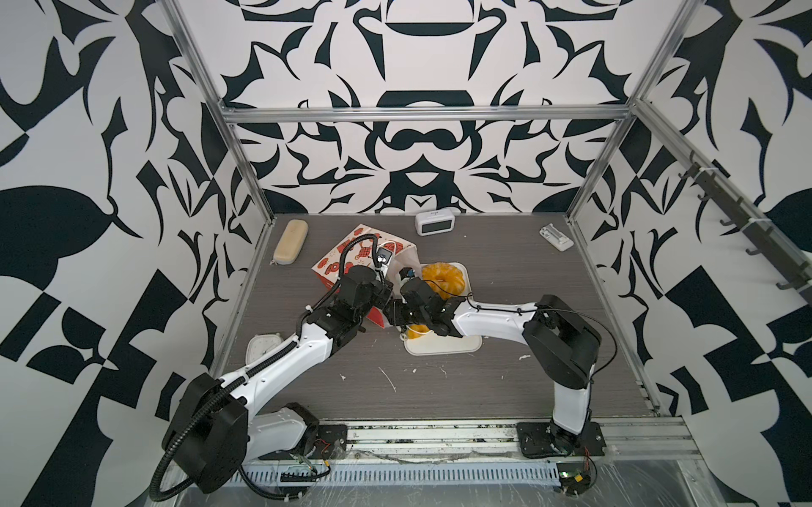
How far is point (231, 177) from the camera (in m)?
1.039
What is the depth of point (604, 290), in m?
1.078
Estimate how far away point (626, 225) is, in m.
0.985
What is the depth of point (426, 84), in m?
0.902
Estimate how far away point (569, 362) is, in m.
0.484
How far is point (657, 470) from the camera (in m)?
0.714
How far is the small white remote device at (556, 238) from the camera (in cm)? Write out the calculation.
Edge pixels: (543, 226), (569, 249)
True span: about 11.9 cm
Apparent span = sqrt((569 - 543)^2 + (249 - 226)^2) = 35 px
Focal length: about 320 px
Depth = focal length * true span / apparent span = 320 * 11.9 / 35 = 108.8 cm
